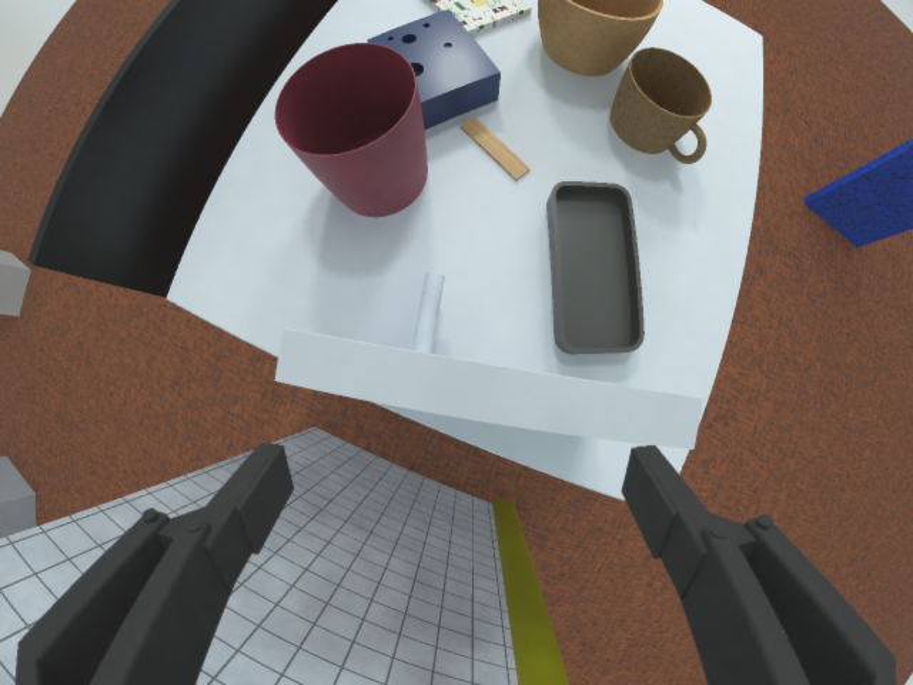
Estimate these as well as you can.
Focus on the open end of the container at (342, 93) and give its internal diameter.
11.2 centimeters
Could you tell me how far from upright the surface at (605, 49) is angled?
7 degrees
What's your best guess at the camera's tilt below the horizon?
86 degrees
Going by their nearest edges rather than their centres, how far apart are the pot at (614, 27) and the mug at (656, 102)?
1.7 centimeters
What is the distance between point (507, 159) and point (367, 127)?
15.5 centimeters
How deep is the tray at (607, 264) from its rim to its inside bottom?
2.2 centimeters
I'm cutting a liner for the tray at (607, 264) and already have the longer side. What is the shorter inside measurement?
7.6 centimeters
